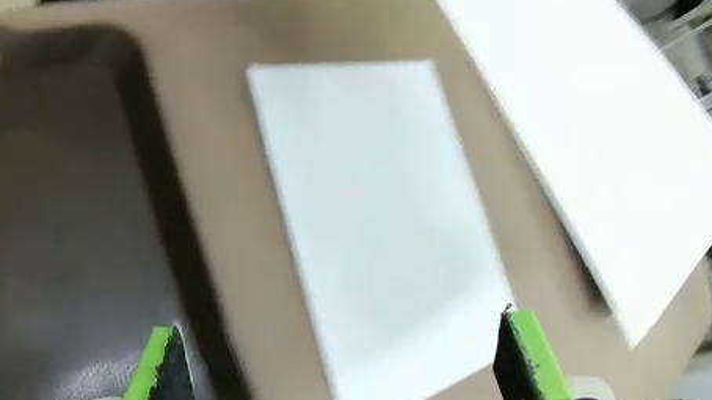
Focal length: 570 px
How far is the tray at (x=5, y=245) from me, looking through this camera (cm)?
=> About 31.8 centimetres.
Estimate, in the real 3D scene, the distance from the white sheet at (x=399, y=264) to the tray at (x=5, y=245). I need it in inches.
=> About 12.0 inches.
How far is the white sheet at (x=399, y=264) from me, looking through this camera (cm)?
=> About 46.4 centimetres.
